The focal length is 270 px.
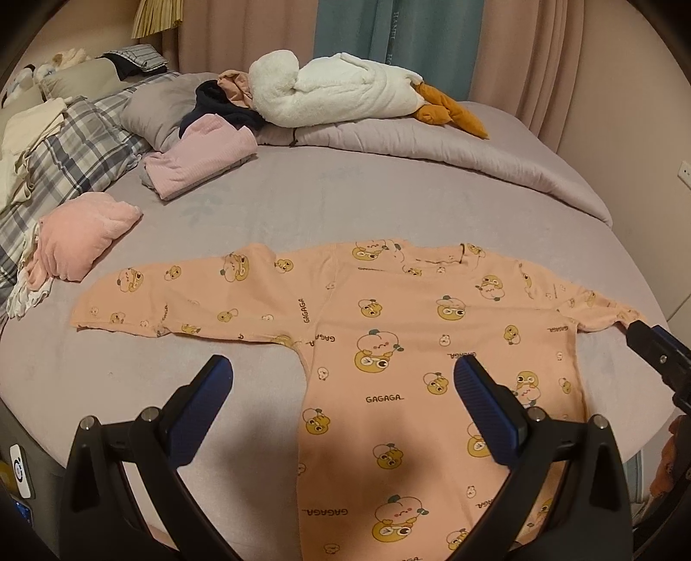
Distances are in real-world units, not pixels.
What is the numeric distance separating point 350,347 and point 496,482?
0.201 meters

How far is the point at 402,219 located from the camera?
415 millimetres

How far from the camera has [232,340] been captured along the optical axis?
0.248 meters

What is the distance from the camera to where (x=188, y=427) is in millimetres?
66

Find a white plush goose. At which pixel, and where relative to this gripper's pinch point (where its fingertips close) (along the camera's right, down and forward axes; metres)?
(337, 89), offset (-0.019, -0.493, 0.371)

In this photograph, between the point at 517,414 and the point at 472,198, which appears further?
the point at 472,198

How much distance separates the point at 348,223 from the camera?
0.392m

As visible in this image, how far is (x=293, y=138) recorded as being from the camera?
1.932ft

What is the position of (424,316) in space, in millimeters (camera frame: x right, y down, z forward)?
(87, 37, 280)

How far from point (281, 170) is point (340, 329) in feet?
1.297

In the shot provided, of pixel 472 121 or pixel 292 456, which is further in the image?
pixel 472 121

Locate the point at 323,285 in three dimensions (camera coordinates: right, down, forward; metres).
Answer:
(-0.025, 0.003, 0.301)

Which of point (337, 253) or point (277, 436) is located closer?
point (277, 436)

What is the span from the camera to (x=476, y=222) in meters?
0.431

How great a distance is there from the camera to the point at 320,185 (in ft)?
1.530

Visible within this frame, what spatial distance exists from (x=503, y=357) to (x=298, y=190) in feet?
1.352

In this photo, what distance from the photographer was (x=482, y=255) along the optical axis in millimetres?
356

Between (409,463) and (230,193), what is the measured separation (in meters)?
0.486
